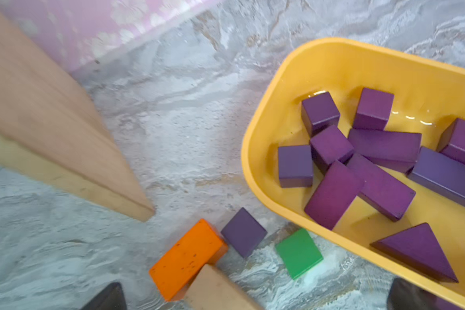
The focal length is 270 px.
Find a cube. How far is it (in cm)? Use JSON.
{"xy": [243, 232], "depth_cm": 23.8}
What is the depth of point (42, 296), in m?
0.252
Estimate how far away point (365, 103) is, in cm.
25.6
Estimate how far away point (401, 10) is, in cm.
34.0
